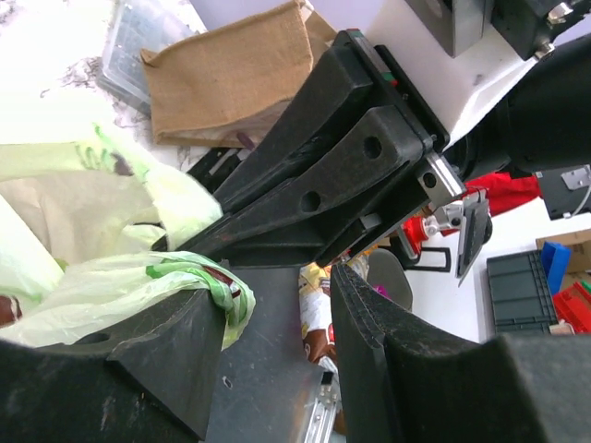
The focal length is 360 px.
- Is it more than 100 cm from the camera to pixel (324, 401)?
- no
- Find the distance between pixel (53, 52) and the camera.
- I'd say 48.2 cm.
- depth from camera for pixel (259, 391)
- 64.7 cm.
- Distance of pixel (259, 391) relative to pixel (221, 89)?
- Around 51.2 cm.
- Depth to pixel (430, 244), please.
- Somewhere near 202.9 cm.
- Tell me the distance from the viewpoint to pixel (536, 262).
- The camera is 241.6 cm from pixel (536, 262).
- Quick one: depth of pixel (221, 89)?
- I'd estimate 50.6 cm.
